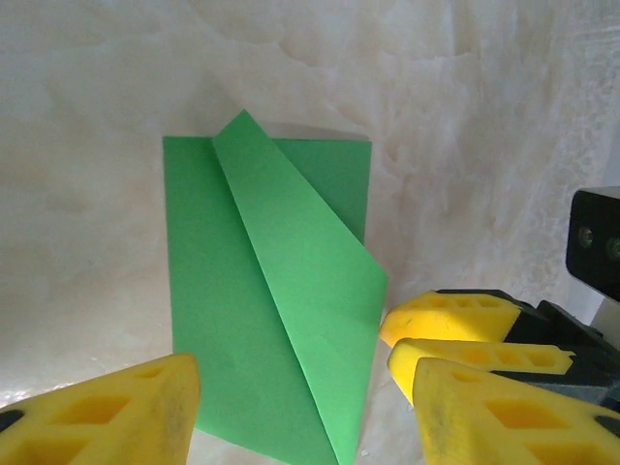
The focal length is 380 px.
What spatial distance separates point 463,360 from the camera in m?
0.139

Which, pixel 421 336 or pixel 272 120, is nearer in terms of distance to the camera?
pixel 272 120

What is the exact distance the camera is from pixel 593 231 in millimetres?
164

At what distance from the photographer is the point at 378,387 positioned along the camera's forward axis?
0.232m

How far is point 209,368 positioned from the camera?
0.141 m

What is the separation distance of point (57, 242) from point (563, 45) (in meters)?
0.400

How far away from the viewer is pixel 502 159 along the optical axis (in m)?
0.286

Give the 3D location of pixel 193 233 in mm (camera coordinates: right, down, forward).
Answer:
(-36, -1, 125)

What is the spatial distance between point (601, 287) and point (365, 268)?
10.1cm

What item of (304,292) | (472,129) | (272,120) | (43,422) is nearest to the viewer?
(43,422)

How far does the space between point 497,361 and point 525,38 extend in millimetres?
243

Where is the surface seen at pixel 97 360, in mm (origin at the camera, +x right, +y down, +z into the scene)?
(-61, 37, 113)

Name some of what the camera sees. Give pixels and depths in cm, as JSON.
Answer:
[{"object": "plane", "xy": [251, 320], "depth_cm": 15.0}]

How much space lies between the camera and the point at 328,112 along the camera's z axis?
0.507 feet

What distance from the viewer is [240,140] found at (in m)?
0.126

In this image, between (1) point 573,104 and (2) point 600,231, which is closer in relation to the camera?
(2) point 600,231

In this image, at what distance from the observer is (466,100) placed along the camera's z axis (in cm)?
22.9

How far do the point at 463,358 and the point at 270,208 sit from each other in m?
0.090
